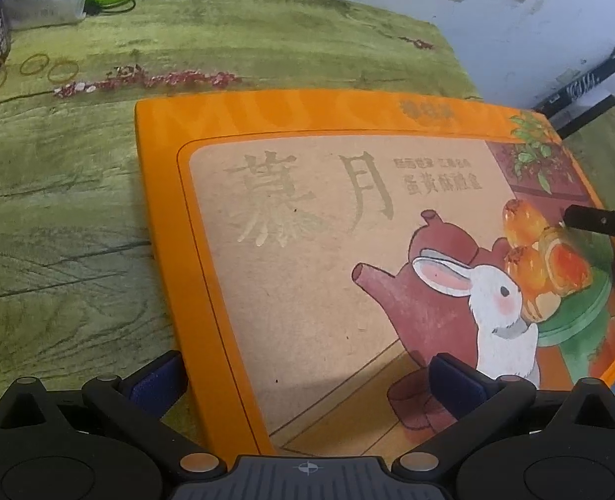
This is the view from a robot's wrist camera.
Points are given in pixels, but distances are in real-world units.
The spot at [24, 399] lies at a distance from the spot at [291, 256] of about 0.113 meters.
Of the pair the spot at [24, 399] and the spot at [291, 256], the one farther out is the spot at [291, 256].
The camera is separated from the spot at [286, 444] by 0.121 meters.
